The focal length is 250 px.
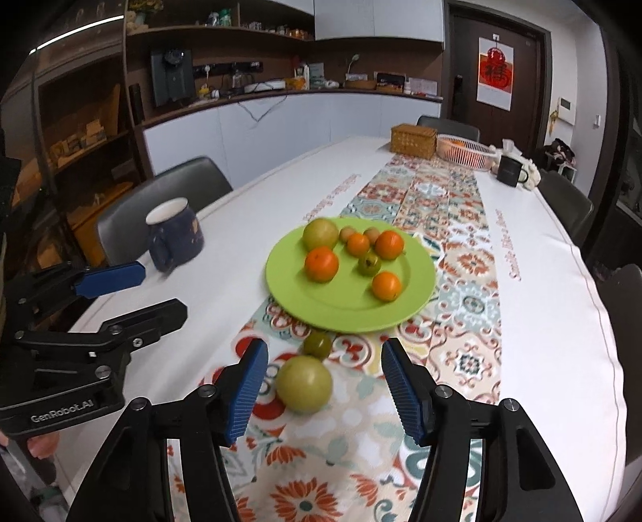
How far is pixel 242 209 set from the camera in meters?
0.478

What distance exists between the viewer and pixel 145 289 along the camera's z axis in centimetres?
31.1

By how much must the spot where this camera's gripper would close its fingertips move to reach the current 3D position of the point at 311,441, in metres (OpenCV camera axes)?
(-0.012, 0.100, 0.044)

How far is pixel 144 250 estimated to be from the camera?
403 mm

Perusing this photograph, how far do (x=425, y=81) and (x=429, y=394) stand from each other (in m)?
2.211

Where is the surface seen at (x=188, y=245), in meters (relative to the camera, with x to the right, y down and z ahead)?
(-0.210, -0.048, 0.340)

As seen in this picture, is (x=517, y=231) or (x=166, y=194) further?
(x=166, y=194)

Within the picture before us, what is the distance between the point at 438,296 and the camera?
0.945 feet

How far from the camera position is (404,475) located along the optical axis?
0.144m

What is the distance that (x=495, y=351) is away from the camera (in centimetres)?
22.2

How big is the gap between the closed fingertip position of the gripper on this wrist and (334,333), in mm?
130

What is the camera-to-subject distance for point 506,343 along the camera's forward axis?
0.227 metres

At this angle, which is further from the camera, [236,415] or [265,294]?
[265,294]

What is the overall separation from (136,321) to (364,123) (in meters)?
2.036

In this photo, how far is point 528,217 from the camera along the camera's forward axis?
46.7 cm

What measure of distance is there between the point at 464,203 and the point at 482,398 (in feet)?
1.477

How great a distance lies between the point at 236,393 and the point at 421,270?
275 millimetres

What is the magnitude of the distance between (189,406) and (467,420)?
3.57 inches

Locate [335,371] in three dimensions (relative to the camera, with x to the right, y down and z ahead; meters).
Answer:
(0.010, 0.090, 0.223)

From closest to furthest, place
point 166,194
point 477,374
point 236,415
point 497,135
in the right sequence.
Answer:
point 236,415
point 477,374
point 166,194
point 497,135

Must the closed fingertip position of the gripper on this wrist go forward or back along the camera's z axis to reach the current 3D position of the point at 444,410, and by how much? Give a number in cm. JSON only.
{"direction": "back", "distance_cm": 6.3}

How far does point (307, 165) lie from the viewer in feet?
2.223

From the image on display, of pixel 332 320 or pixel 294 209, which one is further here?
pixel 294 209

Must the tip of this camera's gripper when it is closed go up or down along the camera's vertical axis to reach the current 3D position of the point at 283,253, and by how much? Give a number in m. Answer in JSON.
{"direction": "up", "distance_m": 0.067}

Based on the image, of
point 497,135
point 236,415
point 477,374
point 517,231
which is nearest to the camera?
point 236,415

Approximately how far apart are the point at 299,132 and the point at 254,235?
1.368 metres

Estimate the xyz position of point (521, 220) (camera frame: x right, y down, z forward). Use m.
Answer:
(0.480, -0.137, 0.451)
